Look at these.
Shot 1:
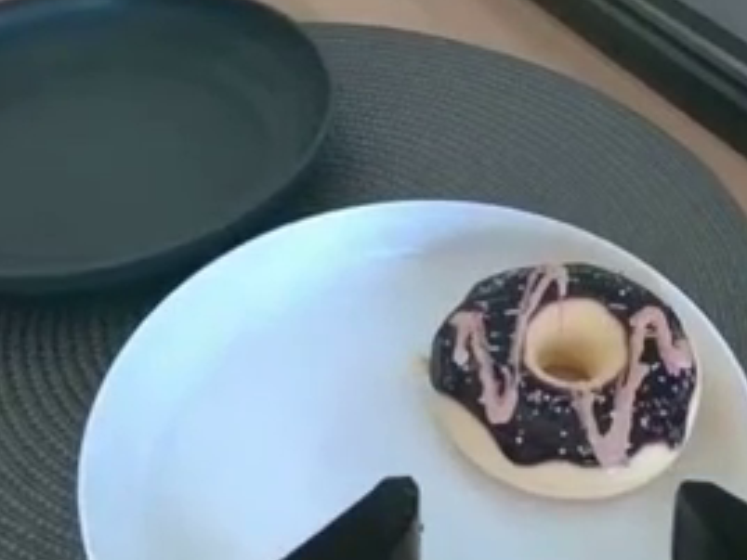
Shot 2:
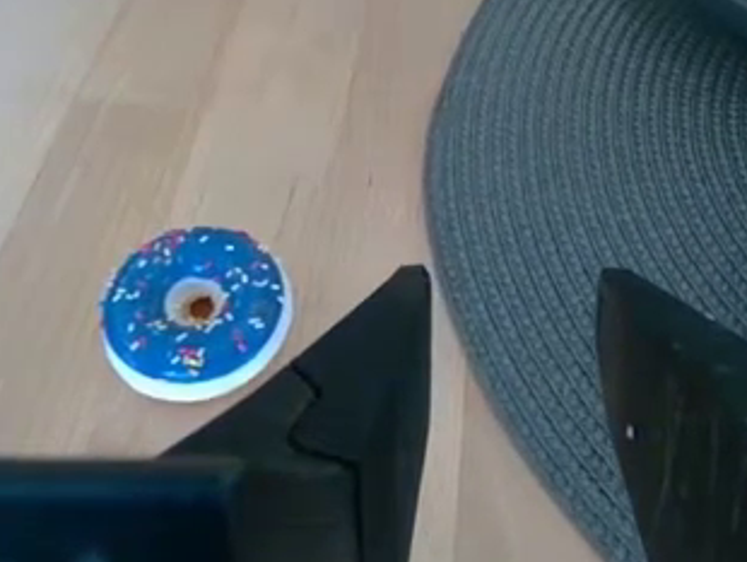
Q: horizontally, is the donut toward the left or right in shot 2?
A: left
